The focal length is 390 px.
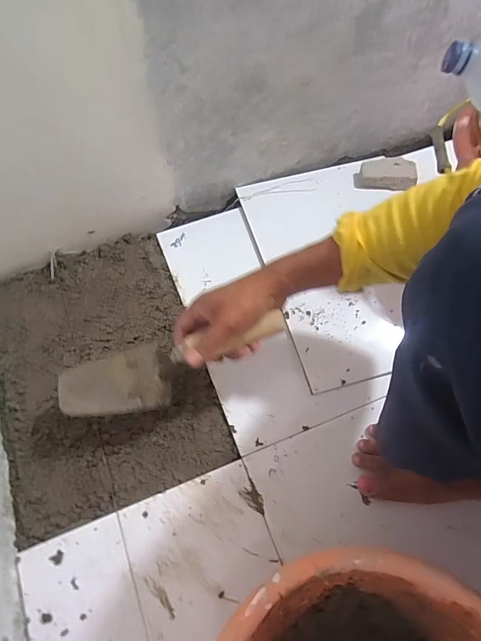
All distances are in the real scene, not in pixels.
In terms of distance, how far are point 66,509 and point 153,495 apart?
0.368 ft

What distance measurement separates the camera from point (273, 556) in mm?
476

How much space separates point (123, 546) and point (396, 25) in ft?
2.62

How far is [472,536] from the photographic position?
0.49 meters

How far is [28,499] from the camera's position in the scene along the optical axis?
0.51m

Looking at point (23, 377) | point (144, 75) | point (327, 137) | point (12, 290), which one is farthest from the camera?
point (327, 137)

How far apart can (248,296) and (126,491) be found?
0.997ft

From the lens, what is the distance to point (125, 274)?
645mm

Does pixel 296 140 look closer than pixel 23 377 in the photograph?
No

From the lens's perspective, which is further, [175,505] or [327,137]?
[327,137]

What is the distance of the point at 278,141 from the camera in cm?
65.9

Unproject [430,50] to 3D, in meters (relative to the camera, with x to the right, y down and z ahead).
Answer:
(0.303, -0.430, 0.620)

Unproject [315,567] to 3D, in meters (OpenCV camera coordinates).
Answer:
(0.063, 0.207, 0.326)

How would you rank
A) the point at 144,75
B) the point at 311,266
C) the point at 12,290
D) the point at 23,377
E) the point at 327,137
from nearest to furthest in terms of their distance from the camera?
the point at 311,266, the point at 144,75, the point at 23,377, the point at 12,290, the point at 327,137

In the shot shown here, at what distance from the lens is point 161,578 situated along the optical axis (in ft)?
1.54

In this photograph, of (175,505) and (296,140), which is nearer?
(175,505)

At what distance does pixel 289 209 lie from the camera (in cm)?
71.4

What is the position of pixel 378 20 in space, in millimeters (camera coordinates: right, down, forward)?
(192, -417, 541)

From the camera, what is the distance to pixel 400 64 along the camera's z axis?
62.4 cm

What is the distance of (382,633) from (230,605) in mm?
169

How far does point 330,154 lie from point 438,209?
0.44 m

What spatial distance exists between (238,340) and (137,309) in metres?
0.23

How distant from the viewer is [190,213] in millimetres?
732
